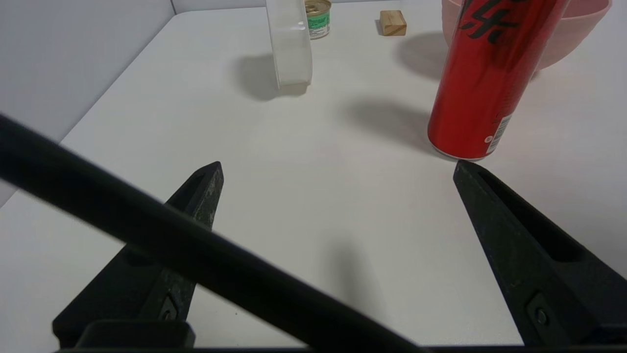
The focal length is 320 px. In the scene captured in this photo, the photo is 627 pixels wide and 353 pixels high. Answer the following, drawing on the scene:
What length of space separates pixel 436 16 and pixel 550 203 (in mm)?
377

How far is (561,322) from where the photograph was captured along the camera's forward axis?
0.071 meters

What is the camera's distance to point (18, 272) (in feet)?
0.663

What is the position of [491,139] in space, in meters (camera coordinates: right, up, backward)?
(0.136, 0.029, -0.238)

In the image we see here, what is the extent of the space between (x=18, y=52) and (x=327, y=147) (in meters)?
0.277

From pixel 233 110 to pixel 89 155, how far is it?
13.8cm

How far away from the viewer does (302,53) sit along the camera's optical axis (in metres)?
0.299

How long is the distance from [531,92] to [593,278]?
31.3 cm

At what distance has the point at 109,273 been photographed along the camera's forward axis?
0.227ft

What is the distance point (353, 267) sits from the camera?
0.631 feet

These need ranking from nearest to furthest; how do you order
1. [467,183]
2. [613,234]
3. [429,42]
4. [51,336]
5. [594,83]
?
[467,183] → [51,336] → [613,234] → [594,83] → [429,42]

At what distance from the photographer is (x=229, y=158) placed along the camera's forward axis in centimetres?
27.2

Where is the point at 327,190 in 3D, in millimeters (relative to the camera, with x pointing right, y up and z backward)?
(11, -9, -238)

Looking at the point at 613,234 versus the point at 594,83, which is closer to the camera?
the point at 613,234

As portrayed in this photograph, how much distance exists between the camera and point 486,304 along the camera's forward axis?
0.563 feet

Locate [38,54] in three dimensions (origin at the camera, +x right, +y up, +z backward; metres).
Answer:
(-0.252, 0.114, -0.287)

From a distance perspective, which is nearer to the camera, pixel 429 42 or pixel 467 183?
pixel 467 183

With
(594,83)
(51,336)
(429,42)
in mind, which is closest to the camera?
(51,336)

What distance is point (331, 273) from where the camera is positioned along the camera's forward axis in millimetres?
191

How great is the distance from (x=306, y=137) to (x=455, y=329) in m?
0.187

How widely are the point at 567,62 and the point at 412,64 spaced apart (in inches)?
6.87

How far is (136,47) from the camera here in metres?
0.440

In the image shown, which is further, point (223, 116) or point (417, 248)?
point (223, 116)
